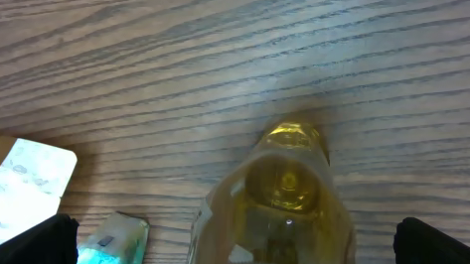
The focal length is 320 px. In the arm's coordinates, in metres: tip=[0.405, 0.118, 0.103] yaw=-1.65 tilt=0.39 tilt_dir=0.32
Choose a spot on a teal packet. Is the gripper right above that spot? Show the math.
Teal packet: pixel (111, 251)
Spot straight below the gripper: (272, 157)
Offset right in the image ≈ -0.085 m
Offset up in the image ≈ -0.049 m
Image right, in the arm's axes = (cos(yaw), sin(yaw)) = (cos(-1.65), sin(-1.65)) = (-0.079, -0.997)
Image up, in the arm's axes = (-sin(yaw), cos(yaw)) = (0.997, -0.079)
Move = offset right · image right + offset up · image up = -0.085 · (-0.079, -0.997) + (-0.049) · (0.997, -0.079) = (-0.042, 0.089) m
Target = tip + move = (0.405, 0.118) + (-0.042, 0.089) = (0.363, 0.207) m
Length of the move = √((-0.042)² + 0.089²) = 0.098 m
Lined up (within 0.02 m)? 0.098 ≥ 0.02, so no
